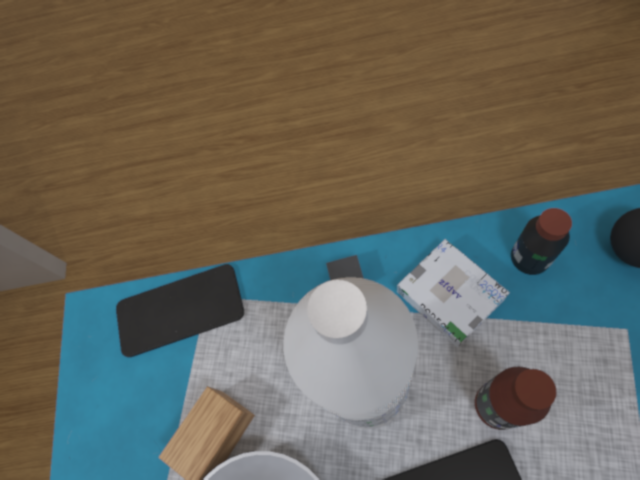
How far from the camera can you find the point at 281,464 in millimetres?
473

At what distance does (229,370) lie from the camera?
0.55 meters

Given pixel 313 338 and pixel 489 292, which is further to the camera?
pixel 489 292

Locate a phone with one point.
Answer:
(178, 310)

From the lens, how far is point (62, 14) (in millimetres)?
2078

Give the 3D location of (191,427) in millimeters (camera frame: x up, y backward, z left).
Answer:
(-189, -483, 130)

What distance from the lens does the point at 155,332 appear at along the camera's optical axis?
573 mm

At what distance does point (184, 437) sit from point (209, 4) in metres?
1.92

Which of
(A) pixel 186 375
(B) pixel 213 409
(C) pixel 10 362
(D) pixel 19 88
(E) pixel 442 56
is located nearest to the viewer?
(B) pixel 213 409

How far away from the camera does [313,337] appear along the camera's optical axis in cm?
26.7

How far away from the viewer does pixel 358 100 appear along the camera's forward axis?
5.470ft

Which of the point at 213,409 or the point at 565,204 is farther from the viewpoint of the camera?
the point at 565,204

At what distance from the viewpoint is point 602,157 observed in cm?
145.2

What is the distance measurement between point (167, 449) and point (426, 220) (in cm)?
111.4

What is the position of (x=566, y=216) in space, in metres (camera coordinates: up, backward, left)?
(0.023, -0.470, -0.242)

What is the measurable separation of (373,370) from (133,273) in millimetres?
1388

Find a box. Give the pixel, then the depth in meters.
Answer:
(451, 292), 0.524 meters

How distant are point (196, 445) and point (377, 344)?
0.974 ft

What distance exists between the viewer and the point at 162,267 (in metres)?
1.51
